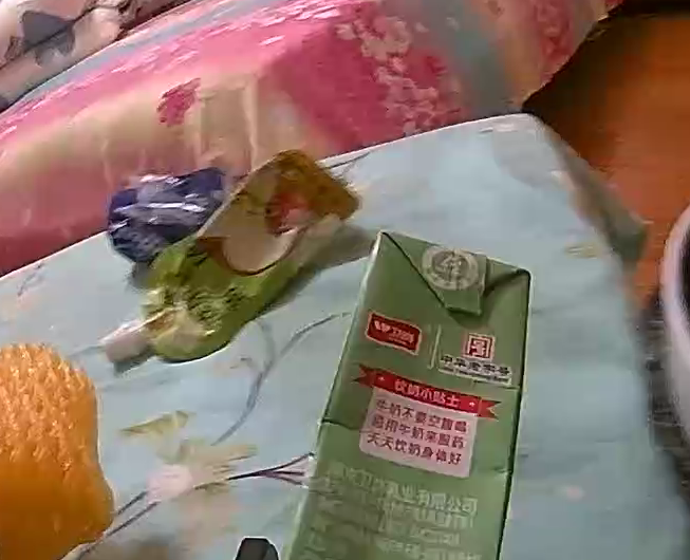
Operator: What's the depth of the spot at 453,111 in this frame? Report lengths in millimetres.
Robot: Around 993 mm.
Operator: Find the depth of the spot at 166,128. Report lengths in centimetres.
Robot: Around 80.3 cm.
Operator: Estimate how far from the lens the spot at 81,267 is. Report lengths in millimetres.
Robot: Around 436 mm.
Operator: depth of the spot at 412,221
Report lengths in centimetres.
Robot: Around 32.0 cm.
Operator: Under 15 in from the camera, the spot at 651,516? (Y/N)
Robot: Y.
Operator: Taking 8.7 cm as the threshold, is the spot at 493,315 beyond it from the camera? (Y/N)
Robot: Y.
